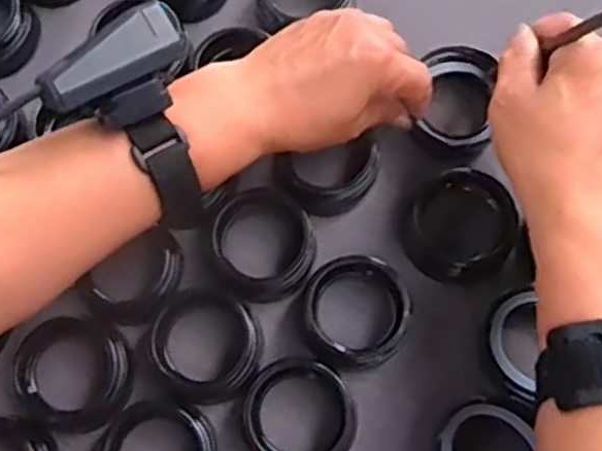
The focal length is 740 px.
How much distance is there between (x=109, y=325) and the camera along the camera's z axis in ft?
1.47

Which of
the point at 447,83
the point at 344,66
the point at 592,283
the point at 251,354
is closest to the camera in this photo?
the point at 592,283

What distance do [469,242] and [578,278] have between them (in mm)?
128

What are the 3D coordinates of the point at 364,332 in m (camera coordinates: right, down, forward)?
(0.038, 0.065, 0.454)

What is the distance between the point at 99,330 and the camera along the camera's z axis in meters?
0.45

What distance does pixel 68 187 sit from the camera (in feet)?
1.13

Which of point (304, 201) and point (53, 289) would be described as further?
point (304, 201)

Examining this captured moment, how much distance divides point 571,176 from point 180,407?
251 millimetres

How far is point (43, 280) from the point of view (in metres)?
0.35

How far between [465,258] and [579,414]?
15.7 centimetres

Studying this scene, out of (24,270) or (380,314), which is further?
(380,314)

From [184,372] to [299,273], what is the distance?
0.09 m

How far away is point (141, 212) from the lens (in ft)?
1.20

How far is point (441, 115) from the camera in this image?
50.0 cm

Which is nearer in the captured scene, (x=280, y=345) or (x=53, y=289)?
(x=53, y=289)

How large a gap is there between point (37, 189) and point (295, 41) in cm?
16.1

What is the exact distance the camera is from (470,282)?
0.46 m

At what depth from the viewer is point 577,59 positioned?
35.9 centimetres

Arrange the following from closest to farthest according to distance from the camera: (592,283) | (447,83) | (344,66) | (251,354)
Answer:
(592,283)
(344,66)
(251,354)
(447,83)

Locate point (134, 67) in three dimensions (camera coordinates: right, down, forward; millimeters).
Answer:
(-80, -76, 351)

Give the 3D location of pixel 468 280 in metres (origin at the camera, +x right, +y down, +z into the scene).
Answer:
(0.103, 0.034, 0.459)

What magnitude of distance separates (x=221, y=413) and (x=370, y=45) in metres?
0.23

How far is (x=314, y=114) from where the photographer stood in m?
0.40
